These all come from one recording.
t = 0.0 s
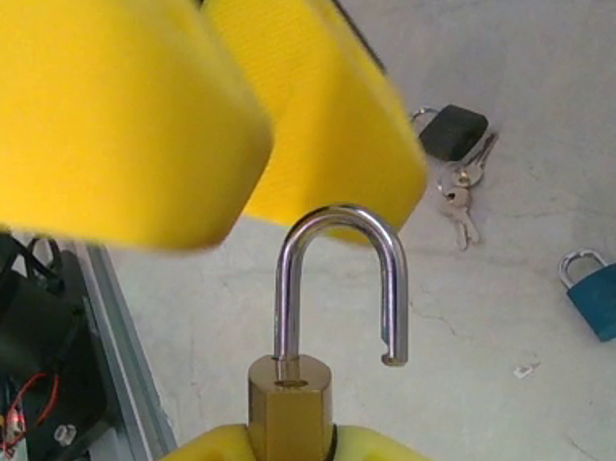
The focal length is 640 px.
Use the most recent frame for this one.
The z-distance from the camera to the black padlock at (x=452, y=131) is 35.6 centimeters.
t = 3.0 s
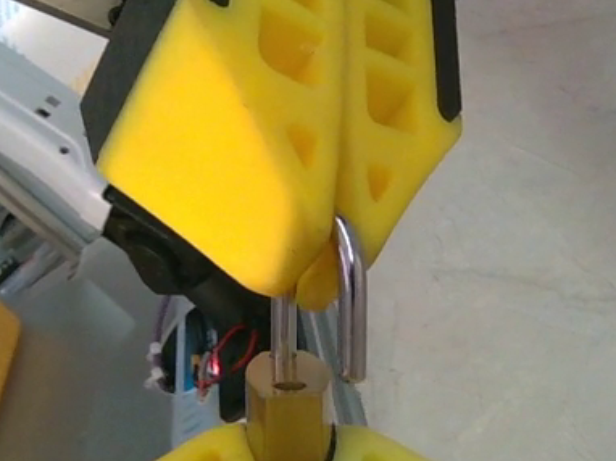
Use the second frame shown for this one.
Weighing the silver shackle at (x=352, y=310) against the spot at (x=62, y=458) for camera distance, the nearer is the silver shackle at (x=352, y=310).
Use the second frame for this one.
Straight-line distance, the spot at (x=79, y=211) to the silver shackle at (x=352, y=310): 35.4 centimeters.
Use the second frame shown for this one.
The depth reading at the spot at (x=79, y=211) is 40.0 centimeters.
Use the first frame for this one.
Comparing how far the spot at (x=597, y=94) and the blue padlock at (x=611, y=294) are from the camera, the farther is the spot at (x=597, y=94).
